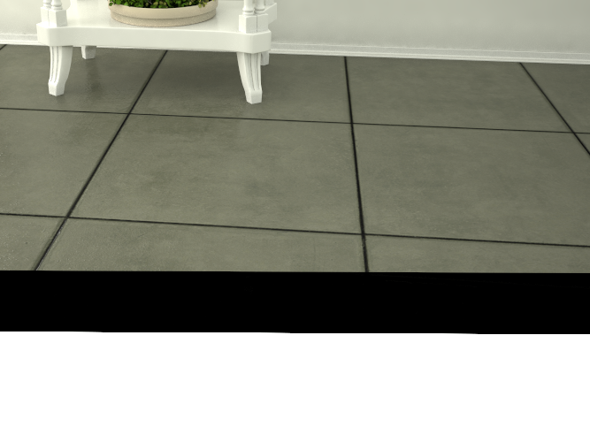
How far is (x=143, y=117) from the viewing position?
2115mm

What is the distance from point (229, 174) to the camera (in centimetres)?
183

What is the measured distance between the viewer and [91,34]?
215cm

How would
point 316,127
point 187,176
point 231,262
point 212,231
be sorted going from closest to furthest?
point 231,262
point 212,231
point 187,176
point 316,127

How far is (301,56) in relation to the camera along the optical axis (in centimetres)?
263

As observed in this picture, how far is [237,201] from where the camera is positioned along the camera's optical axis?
1.72 metres

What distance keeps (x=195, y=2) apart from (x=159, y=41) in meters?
0.16

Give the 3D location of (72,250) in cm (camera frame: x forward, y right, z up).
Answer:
(152, -43, -6)

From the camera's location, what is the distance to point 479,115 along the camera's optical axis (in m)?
2.21

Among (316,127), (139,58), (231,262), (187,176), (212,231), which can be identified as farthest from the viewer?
(139,58)

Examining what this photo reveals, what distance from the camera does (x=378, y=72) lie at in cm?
250

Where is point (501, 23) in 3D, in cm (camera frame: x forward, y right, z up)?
(261, 69, 66)

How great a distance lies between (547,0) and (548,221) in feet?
3.84

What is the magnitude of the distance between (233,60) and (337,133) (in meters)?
0.67

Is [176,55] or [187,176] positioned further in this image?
[176,55]

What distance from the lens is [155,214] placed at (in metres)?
1.65

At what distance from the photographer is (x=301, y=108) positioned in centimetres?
221

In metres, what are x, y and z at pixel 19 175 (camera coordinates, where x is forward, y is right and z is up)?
(1.78, -0.64, 0.10)

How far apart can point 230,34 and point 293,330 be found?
97 centimetres

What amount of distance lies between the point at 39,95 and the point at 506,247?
4.56 feet

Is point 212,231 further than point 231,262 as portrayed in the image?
Yes

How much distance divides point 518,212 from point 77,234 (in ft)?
3.05

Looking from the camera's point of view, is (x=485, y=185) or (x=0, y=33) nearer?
(x=485, y=185)
